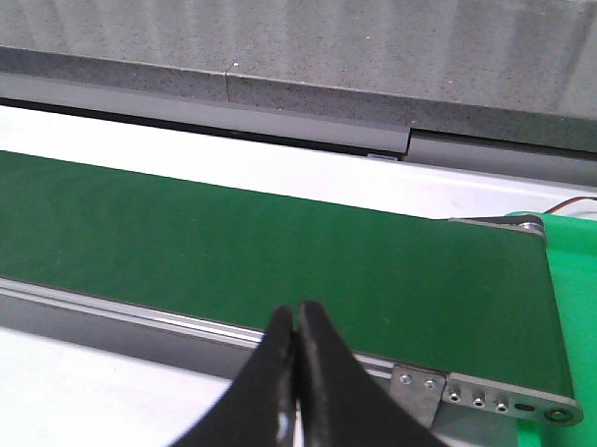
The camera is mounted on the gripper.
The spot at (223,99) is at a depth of 601 millimeters.
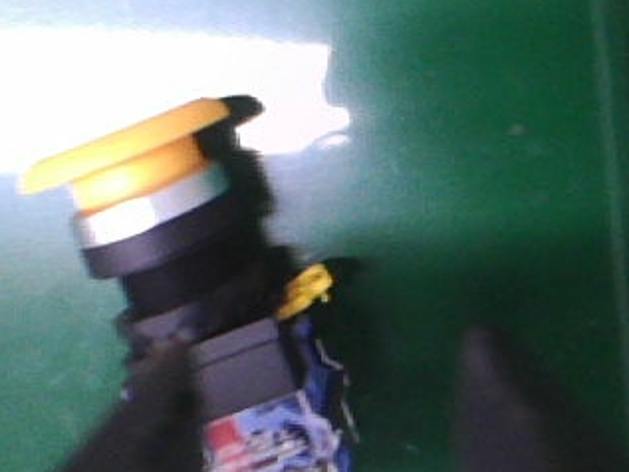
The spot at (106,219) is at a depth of 180 millimeters.
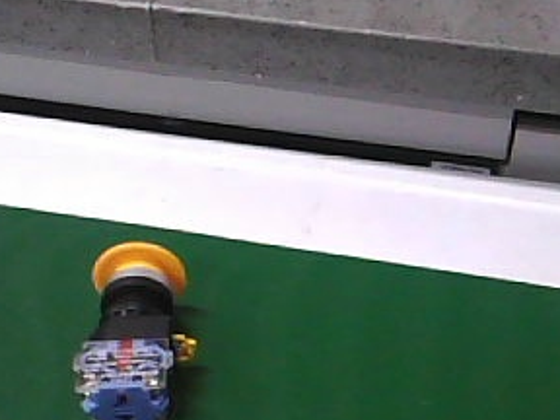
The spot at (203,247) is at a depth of 449 millimeters.
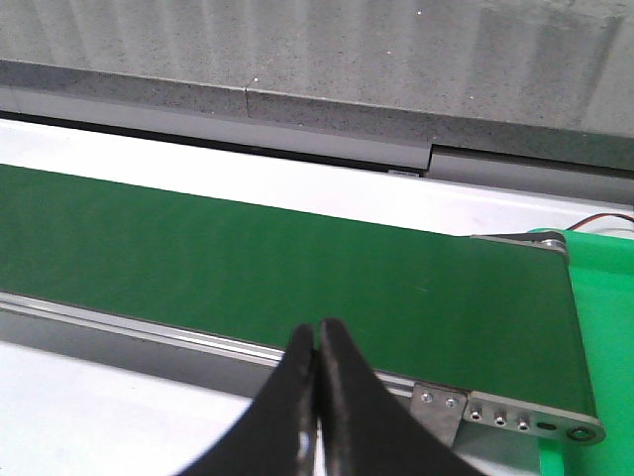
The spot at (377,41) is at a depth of 711 millimeters.
